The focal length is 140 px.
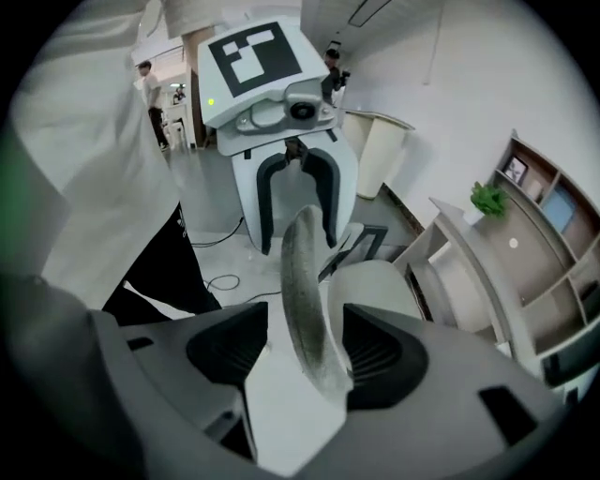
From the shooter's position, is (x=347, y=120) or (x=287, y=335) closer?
(x=287, y=335)

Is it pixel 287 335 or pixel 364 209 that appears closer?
pixel 287 335

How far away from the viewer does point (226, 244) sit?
3.353 feet

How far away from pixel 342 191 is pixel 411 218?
4.626ft

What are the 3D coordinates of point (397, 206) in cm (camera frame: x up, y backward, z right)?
(30.6, -130.0, 98.4)

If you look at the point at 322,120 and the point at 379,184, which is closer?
the point at 322,120

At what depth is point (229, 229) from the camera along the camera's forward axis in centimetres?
102.4

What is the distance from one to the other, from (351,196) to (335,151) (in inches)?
1.67

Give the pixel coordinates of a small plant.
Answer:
[487, 198]

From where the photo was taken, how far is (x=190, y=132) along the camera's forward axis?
1.583 m

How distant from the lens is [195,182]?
1.325 meters

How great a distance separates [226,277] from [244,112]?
1.016 m

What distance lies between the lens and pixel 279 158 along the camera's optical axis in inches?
4.37

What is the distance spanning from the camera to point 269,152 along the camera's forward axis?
106 millimetres

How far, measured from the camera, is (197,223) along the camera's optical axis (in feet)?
3.332

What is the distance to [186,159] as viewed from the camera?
1632 mm

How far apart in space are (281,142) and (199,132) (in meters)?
2.716

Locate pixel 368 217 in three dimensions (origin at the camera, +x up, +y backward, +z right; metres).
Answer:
(0.157, -1.161, 0.568)

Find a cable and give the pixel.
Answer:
(219,281)
